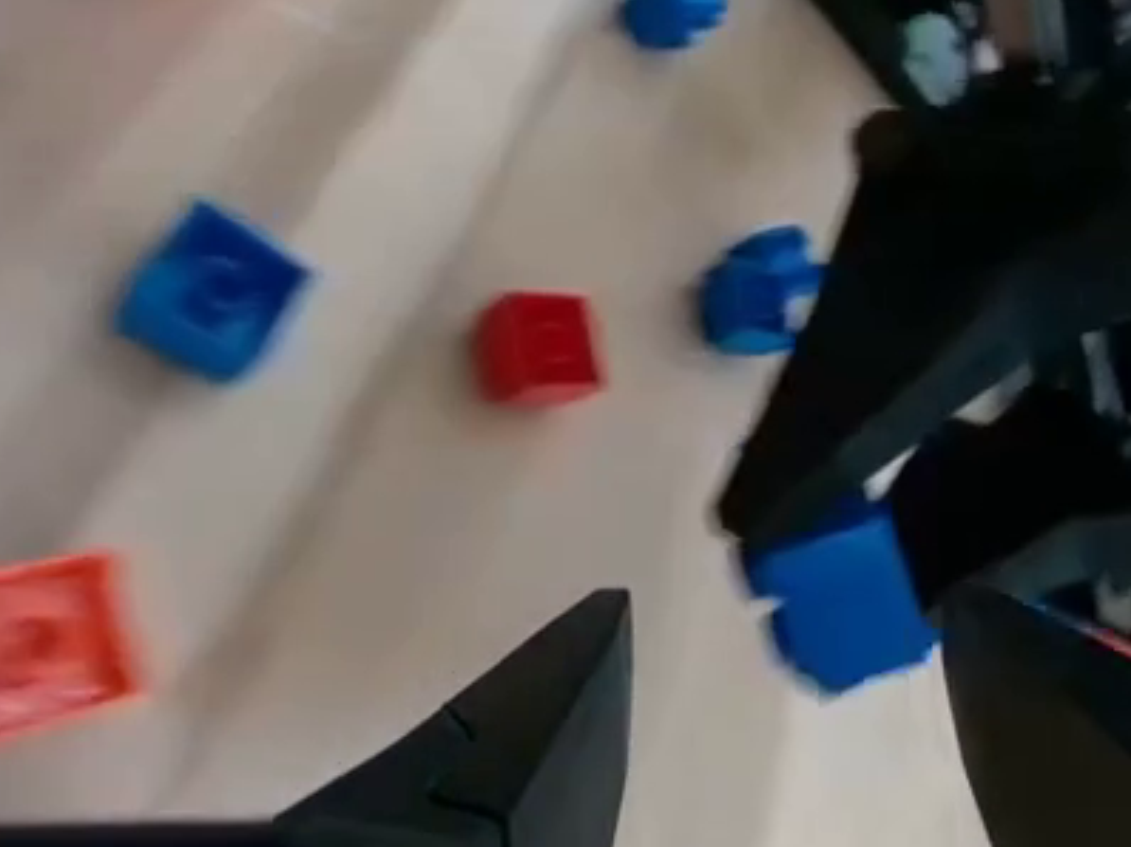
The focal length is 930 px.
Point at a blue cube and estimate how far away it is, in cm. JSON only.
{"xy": [848, 626], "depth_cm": 15.3}
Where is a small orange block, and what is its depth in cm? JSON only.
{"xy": [21, 646], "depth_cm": 17.5}
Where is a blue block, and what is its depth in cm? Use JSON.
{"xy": [217, 282], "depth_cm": 22.1}
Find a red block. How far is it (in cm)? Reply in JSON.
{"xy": [532, 339], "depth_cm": 28.7}
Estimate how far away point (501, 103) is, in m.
0.329
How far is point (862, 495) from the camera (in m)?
0.150
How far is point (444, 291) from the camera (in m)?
0.291
